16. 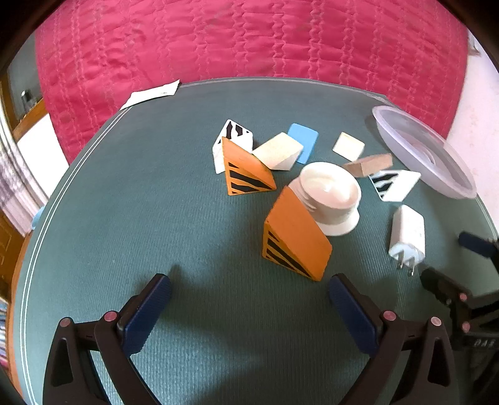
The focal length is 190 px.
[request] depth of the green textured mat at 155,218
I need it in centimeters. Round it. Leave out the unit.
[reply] 14
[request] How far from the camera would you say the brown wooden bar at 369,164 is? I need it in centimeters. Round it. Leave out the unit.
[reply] 15
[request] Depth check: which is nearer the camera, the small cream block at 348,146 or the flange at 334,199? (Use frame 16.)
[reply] flange
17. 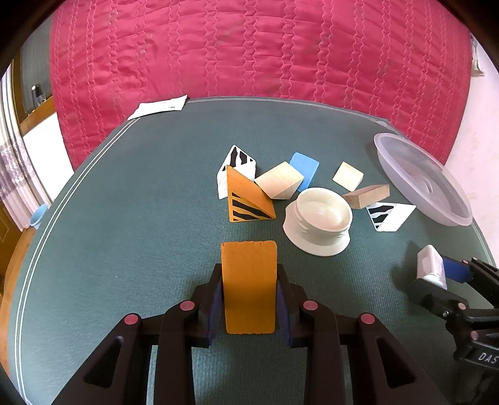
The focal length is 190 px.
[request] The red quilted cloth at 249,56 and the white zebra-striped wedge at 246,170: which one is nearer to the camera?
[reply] white zebra-striped wedge
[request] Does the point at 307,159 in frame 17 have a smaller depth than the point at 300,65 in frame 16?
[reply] yep
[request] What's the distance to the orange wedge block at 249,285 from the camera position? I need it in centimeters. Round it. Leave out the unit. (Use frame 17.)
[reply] 10
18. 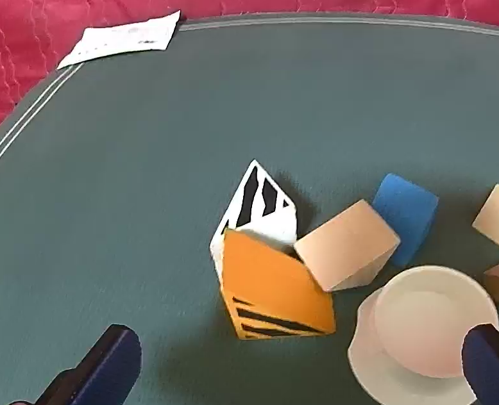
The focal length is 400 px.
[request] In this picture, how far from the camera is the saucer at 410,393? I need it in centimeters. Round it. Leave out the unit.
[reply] 13
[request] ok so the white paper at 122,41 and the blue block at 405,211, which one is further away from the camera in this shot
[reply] white paper
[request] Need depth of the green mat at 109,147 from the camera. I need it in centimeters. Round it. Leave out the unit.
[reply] 28
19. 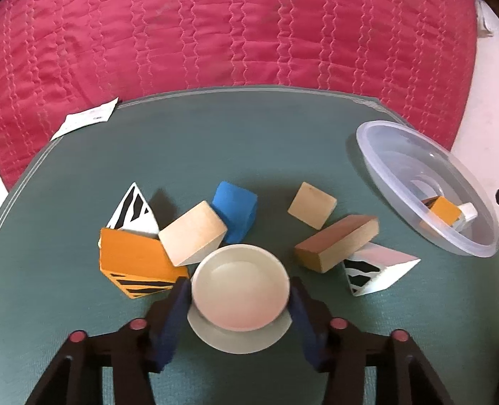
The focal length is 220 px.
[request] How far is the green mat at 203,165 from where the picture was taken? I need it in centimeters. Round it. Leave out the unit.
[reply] 21
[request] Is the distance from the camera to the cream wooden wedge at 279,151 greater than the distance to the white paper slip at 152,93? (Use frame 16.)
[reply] nope
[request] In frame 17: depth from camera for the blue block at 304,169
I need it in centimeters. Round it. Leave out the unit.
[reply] 19
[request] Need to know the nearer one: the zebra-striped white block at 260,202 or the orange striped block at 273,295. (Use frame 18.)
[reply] orange striped block
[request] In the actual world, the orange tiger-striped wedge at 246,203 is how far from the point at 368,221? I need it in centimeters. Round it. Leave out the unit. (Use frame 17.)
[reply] 13
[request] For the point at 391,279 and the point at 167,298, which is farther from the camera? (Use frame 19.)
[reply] point at 391,279
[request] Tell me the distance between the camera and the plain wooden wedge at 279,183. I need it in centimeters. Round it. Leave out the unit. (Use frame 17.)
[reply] 17
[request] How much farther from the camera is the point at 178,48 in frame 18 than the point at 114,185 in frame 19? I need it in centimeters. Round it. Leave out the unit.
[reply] 22
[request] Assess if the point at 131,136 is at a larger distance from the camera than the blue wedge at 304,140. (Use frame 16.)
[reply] yep
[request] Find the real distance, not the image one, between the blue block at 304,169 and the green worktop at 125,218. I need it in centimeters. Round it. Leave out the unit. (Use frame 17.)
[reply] 19
